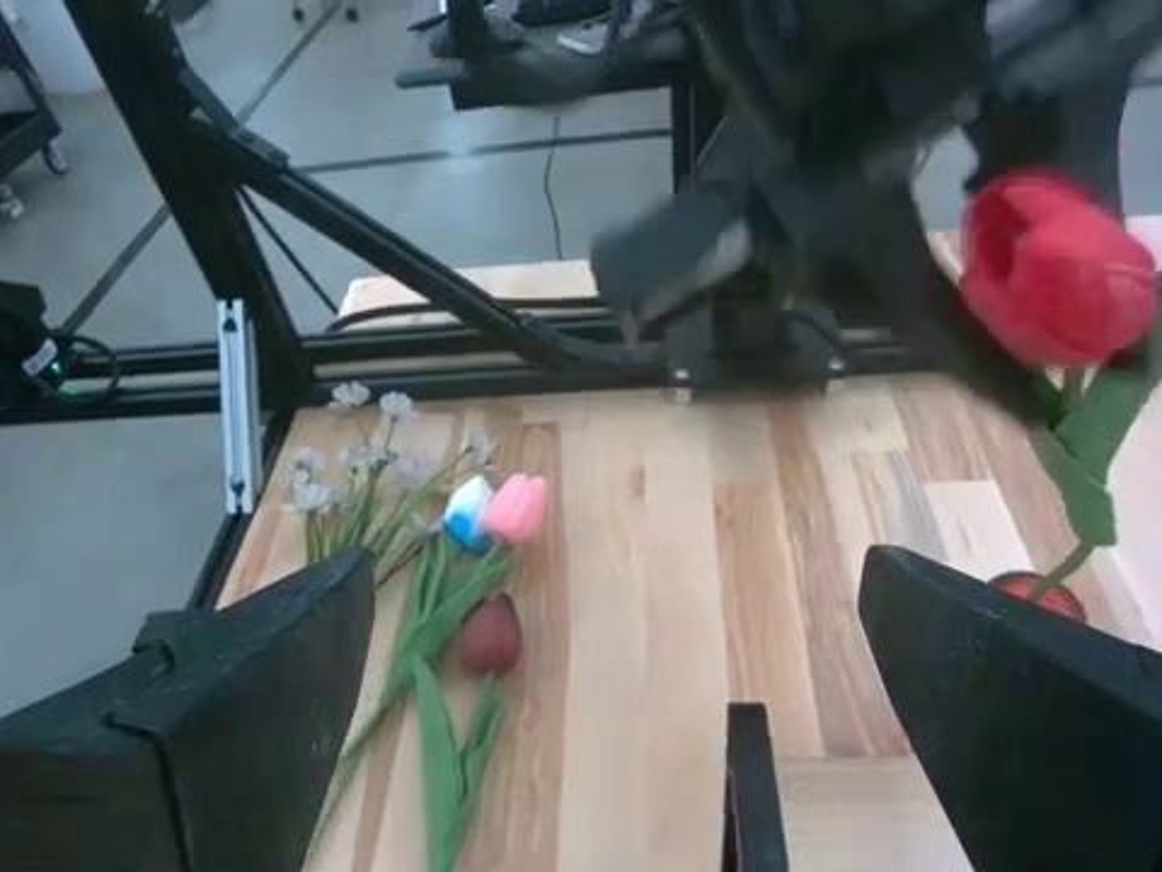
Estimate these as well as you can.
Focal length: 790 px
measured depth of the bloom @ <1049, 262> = 18.2 centimeters
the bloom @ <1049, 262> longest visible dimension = 5.2 centimeters
